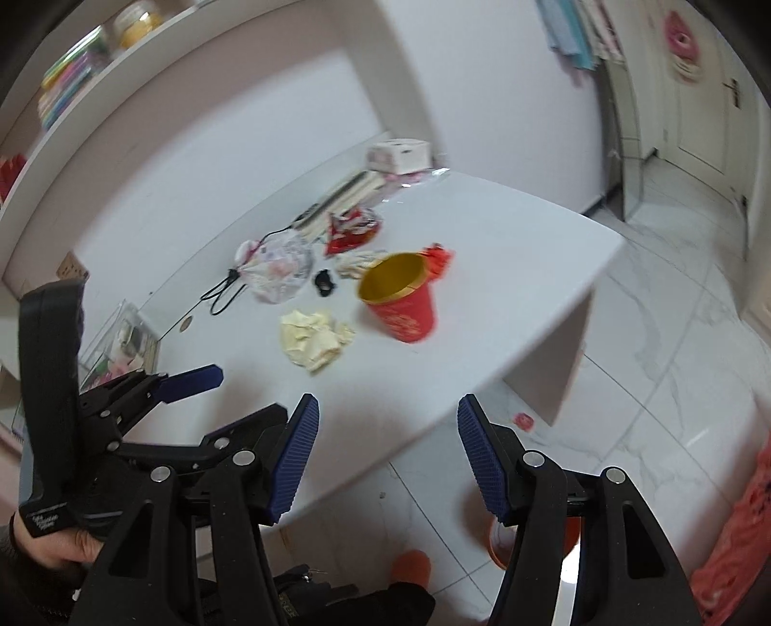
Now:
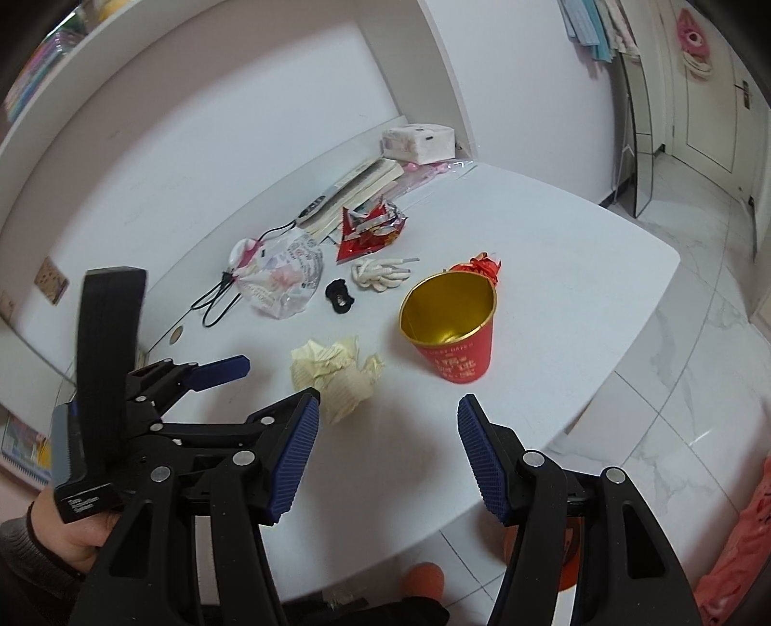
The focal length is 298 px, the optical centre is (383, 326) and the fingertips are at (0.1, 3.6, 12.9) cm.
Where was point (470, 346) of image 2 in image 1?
[408, 306]
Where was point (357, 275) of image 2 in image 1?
[337, 265]
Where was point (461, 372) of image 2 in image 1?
[406, 330]
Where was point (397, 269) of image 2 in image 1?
[367, 259]
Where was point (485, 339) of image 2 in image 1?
[424, 302]
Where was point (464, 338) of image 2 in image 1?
[400, 297]
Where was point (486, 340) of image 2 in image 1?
[426, 303]
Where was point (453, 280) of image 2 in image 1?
[399, 259]
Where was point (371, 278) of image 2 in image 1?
[348, 267]
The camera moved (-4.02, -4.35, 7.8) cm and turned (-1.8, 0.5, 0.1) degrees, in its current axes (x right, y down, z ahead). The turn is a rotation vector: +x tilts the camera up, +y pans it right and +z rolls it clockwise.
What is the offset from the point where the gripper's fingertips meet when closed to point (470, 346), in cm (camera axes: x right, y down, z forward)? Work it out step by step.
Same point in image 1: (408, 306)
Lens distortion: small
Without the rotation = (408, 306) rotated by (1.8, -0.5, -0.1) degrees = (405, 297)
Disparity in x = 405 − 470 = -65 px
Pixels from centre = 405 − 383 = 22 px
Depth = (focal length × move right − pixels from centre × move ahead) ÷ disparity = (298 × (-4.02) − 22 × 7.8) ÷ (-65) = (-1197.96 − 171.6) ÷ (-65) = -1369.56 ÷ (-65) = 21.1 cm
Right of the camera ≈ 6.3 cm
Down from the camera ≈ 1.5 cm
From the fingertips = (right, down, depth) − fingertips = (6.3, 1.5, 21.1) − (0.1, 3.6, 12.9) = (6.2, -2.1, 8.2) cm
Would closing now pinch that exact spot? no
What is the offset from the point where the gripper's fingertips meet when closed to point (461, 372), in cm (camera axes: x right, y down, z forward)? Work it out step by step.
Same point in image 1: (406, 330)
Lens distortion: small
Without the rotation = (406, 330) rotated by (1.8, -0.5, -0.1) degrees = (403, 321)
Disparity in x = 403 − 461 = -58 px
Pixels from centre = 403 − 383 = 20 px
Depth = (focal length × move right − pixels from centre × move ahead) ÷ disparity = (298 × (-4.02) − 20 × 7.8) ÷ (-58) = (-1197.96 − 156) ÷ (-58) = -1353.96 ÷ (-58) = 23.3 cm
Right of the camera ≈ 6.3 cm
Down from the camera ≈ 3.7 cm
From the fingertips = (right, down, depth) − fingertips = (6.3, 3.7, 23.3) − (0.1, 3.6, 12.9) = (6.2, 0.1, 10.4) cm
Would closing now pinch that exact spot? no
